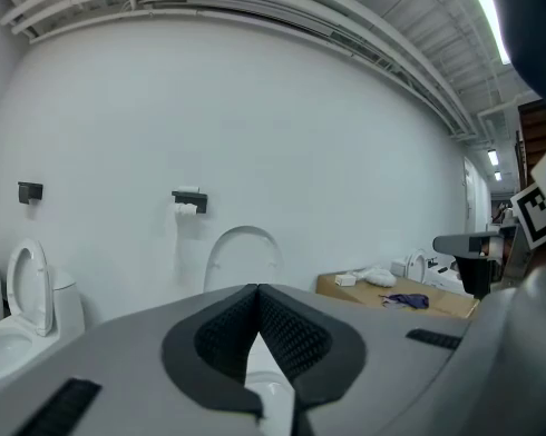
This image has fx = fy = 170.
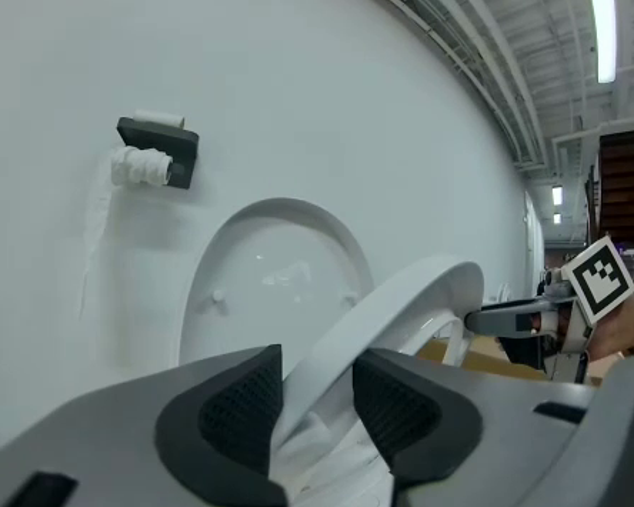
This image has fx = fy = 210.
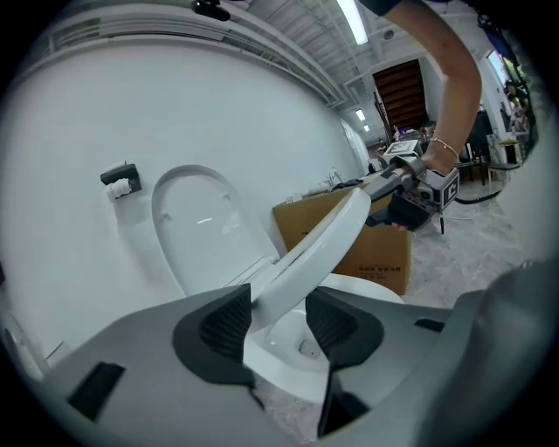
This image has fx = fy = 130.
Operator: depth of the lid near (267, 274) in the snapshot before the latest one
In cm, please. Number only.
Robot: 33.1
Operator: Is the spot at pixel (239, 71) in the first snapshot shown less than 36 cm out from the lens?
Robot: no
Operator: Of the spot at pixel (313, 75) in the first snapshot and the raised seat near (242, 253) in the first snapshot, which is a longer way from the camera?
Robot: spot at pixel (313, 75) in the first snapshot
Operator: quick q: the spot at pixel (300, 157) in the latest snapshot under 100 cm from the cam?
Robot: no
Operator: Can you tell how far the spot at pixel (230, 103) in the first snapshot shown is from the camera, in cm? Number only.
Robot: 83.6
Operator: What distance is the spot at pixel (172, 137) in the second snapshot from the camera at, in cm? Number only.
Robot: 33.7
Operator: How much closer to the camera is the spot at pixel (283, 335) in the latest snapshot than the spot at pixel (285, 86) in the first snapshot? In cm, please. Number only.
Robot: 52.7
